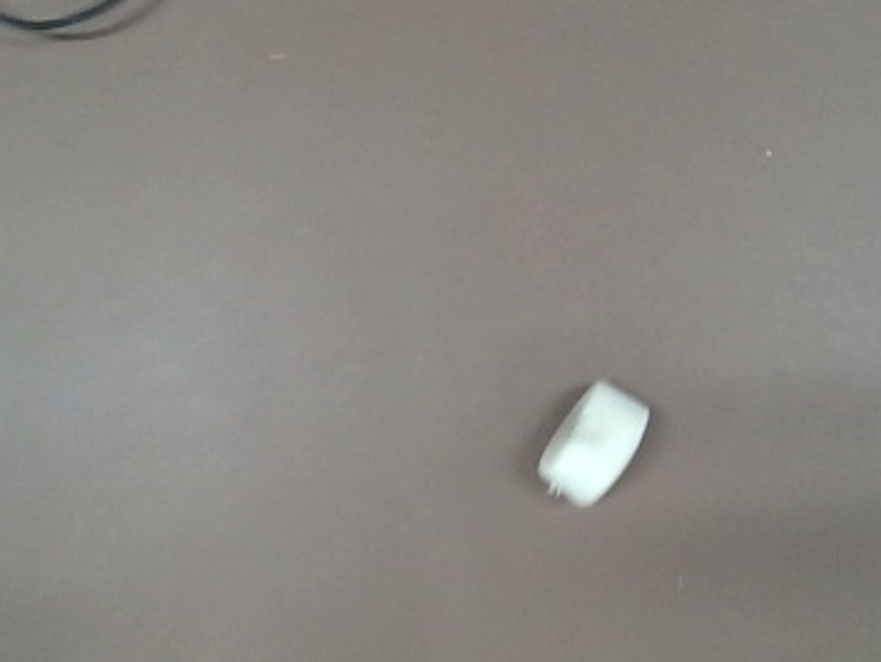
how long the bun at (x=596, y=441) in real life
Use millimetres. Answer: 67 mm
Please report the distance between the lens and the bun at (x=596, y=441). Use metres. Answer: 0.500 m
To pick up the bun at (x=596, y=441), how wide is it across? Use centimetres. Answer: 4.2 cm
